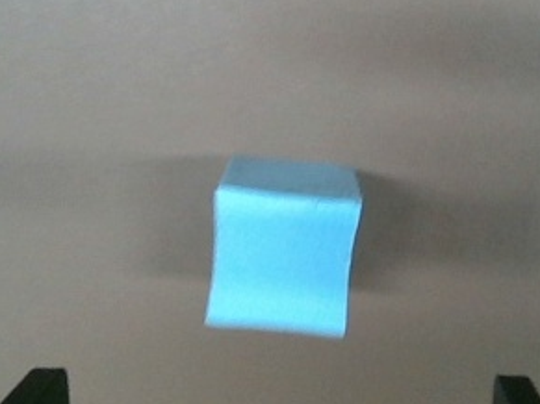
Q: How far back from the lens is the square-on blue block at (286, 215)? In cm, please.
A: 29.1
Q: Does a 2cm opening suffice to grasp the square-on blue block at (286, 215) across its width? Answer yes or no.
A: no
